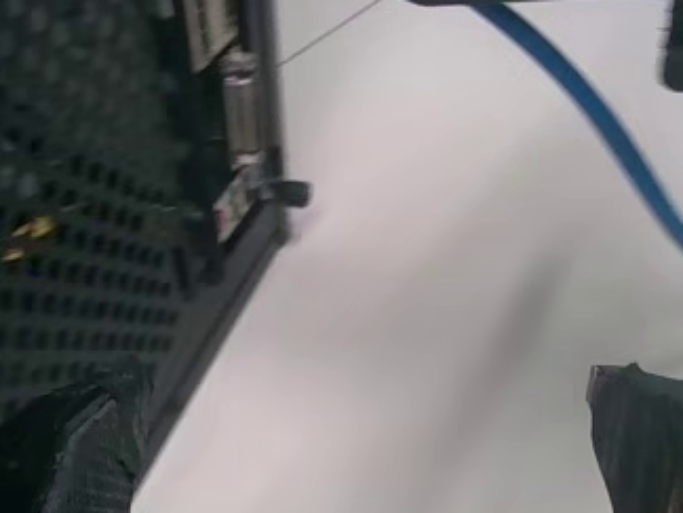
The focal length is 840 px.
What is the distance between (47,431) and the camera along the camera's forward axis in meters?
0.078

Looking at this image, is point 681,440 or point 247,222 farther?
point 247,222

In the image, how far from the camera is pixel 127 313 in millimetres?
204

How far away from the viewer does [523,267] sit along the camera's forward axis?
0.939 ft

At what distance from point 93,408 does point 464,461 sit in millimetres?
160

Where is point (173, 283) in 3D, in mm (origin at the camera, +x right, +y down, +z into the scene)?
(-46, 8, 226)

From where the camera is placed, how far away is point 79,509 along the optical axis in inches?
2.92

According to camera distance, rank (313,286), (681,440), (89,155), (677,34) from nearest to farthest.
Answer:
(681,440) < (677,34) < (89,155) < (313,286)

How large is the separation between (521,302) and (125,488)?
0.199m

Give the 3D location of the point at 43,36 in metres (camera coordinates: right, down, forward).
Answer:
(-0.056, -0.041, 0.156)

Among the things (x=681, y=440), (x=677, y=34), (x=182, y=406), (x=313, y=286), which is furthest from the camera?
(x=313, y=286)

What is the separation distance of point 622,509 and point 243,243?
18.8cm

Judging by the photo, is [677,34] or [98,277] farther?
[98,277]

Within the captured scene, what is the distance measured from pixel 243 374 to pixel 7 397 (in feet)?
0.334

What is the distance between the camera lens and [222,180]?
24.4 centimetres

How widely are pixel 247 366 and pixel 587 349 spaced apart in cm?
10.5

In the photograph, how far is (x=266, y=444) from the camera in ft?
0.770

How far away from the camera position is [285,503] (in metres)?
0.219

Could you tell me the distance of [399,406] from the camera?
0.243 meters

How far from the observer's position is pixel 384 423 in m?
0.238

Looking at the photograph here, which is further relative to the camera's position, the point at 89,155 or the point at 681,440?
the point at 89,155

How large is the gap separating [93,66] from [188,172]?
0.171 ft

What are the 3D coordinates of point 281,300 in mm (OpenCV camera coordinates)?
(-20, 15, 280)
